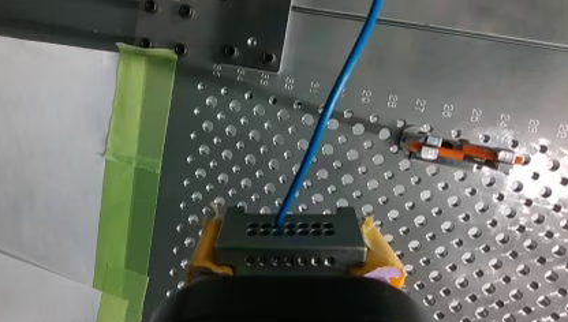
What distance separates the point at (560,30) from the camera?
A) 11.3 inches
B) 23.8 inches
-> A)
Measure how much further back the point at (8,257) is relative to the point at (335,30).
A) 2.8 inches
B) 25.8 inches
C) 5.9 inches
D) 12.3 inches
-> A)
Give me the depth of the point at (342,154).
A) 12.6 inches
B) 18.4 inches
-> A)
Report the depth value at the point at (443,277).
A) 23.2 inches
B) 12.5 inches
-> B)
